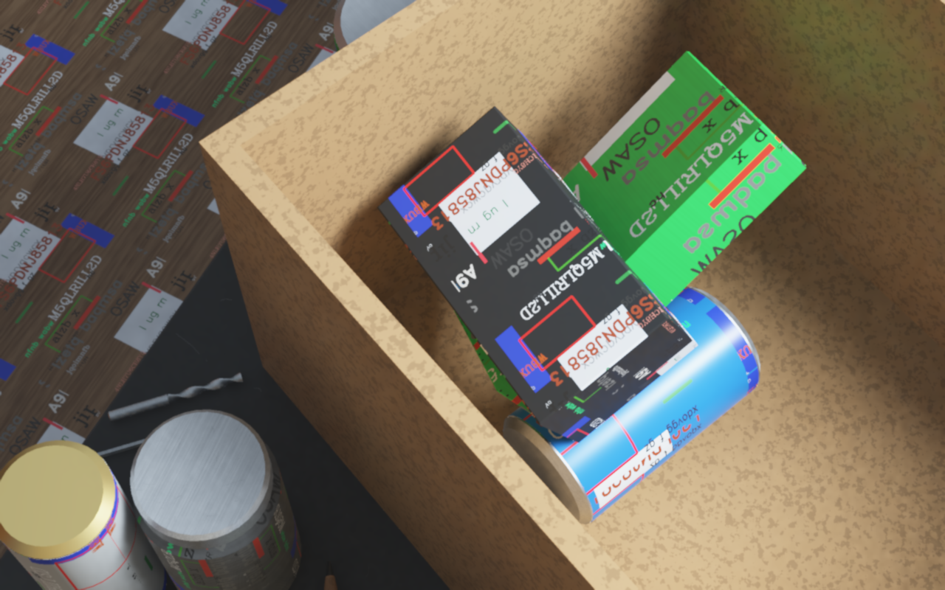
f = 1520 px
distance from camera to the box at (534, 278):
678 mm
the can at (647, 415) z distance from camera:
732 mm
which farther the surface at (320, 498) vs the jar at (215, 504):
The surface at (320, 498)
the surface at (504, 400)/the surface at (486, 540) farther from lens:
The surface at (504, 400)
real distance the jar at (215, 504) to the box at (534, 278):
172 mm
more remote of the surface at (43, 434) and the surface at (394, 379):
The surface at (43, 434)
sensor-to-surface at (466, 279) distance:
689 mm
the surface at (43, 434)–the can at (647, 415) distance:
1122 mm
